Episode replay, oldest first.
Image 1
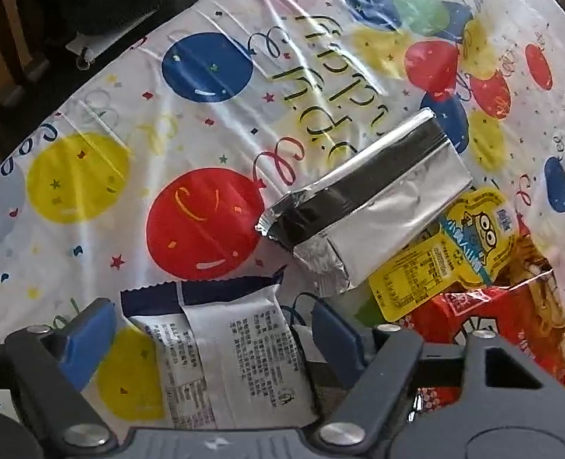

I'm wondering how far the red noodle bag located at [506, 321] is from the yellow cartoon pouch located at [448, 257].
About 1.8 inches.
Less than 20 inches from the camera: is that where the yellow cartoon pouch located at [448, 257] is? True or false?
True.
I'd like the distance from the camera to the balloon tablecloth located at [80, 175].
About 6.5 inches.
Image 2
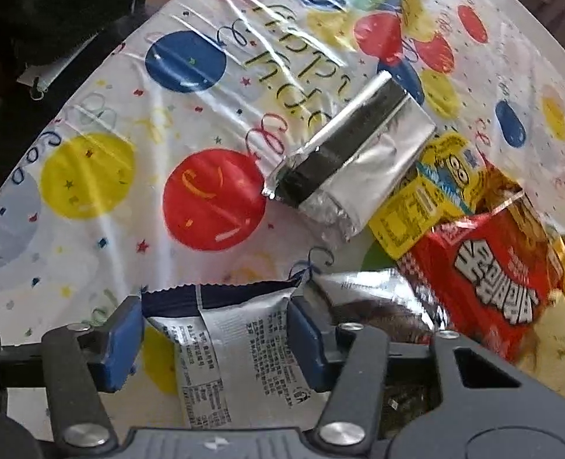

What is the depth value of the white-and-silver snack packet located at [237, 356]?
About 5.8 inches.
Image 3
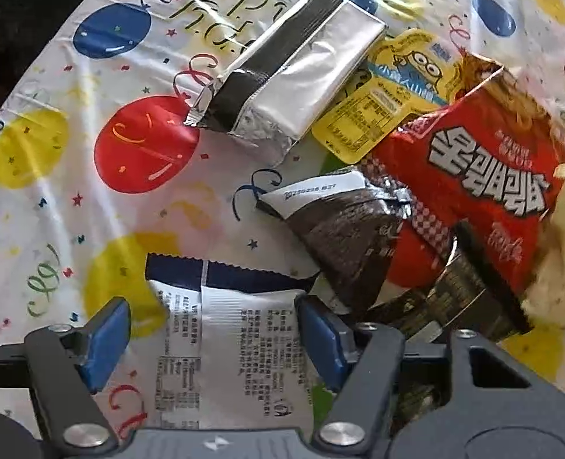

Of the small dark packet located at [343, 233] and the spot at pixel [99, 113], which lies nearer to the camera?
The small dark packet located at [343, 233].
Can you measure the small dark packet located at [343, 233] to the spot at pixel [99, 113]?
About 5.0 inches.
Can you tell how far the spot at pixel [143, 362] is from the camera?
About 6.2 inches.
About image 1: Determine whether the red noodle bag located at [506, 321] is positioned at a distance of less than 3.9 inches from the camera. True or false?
False.
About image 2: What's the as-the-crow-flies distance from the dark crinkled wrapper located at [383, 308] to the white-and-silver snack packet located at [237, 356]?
About 2.5 inches.
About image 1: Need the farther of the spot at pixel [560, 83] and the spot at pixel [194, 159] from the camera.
The spot at pixel [560, 83].
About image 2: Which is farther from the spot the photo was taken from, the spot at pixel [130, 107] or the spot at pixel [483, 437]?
The spot at pixel [130, 107].
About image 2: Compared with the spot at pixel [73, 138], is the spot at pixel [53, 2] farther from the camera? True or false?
True.
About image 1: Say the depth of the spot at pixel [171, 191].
About 7.0 inches.
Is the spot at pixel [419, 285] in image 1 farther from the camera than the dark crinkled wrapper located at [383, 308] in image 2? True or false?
True.
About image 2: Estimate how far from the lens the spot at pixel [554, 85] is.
About 16.3 inches.
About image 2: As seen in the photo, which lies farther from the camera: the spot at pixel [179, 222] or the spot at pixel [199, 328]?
The spot at pixel [179, 222].
